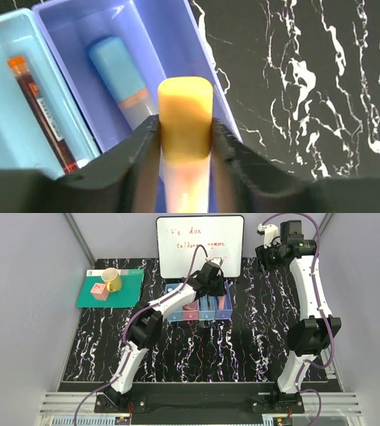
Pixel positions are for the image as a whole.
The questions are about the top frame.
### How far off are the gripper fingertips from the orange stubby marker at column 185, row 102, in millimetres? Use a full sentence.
From the end effector fingertips to the orange stubby marker at column 185, row 102 it is 25 mm.

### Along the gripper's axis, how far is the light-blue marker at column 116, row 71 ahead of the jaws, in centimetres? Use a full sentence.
Looking down the gripper's axis, the fingertips are behind the light-blue marker at column 116, row 71 by 5.2 cm.

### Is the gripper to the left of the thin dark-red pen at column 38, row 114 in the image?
nope

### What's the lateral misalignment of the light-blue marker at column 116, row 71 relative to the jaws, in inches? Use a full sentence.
Compared with the fingertips, the light-blue marker at column 116, row 71 sits off to the side by 1.8 in left.

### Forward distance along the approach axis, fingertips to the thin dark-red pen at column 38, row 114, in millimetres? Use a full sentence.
The axial distance from the jaws to the thin dark-red pen at column 38, row 114 is 27 mm.

